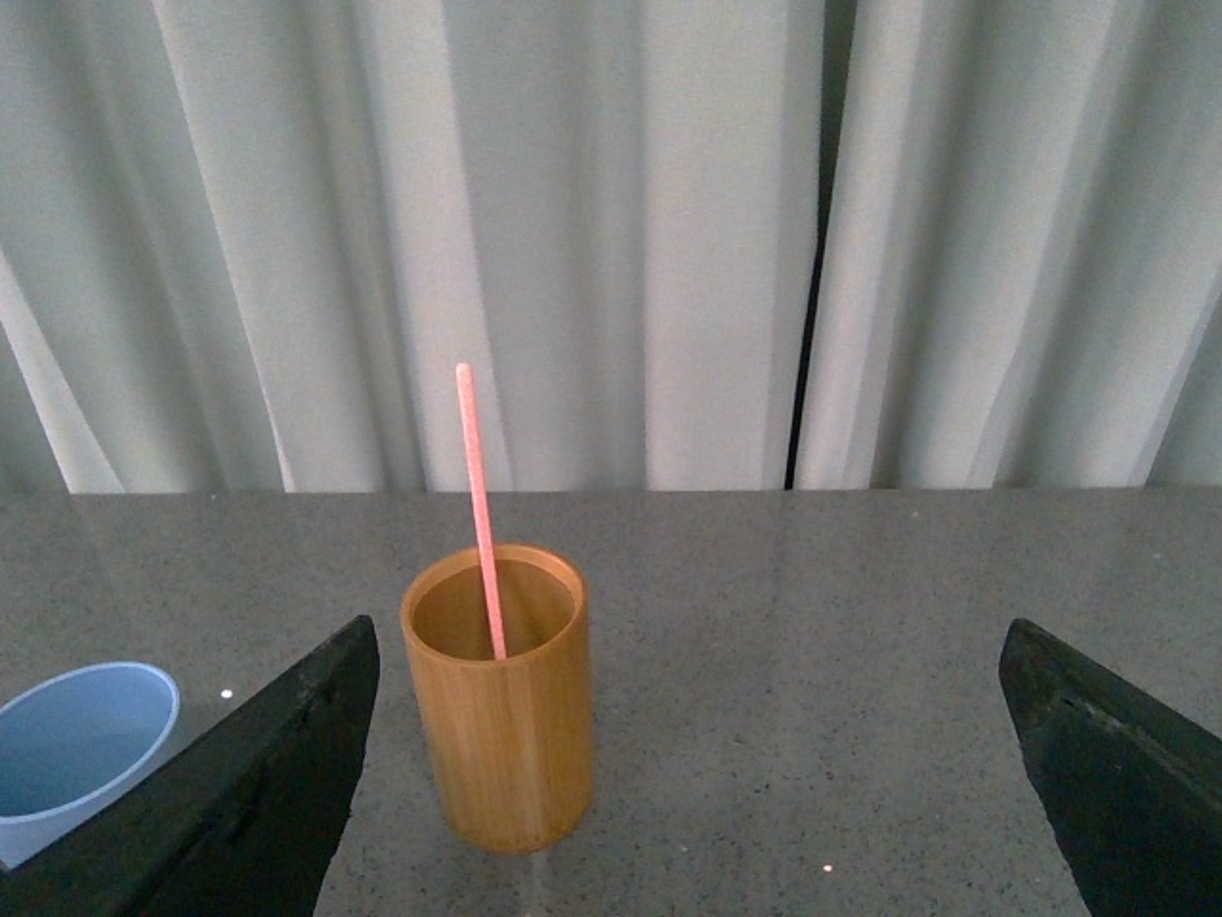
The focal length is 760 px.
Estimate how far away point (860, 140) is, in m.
0.508
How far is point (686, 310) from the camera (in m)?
0.575
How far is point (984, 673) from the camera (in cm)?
46.8
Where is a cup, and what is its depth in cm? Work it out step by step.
Location: (506, 721)
Opposite edges: (418, 703), (590, 695)
Apparent size = √((590 - 418)² + (703 - 695)²) = 172 px
Actual size ≈ 7.5 cm
Depth = focal length · actual size / apparent size = 760 · 7.5 / 172 = 33.1 cm
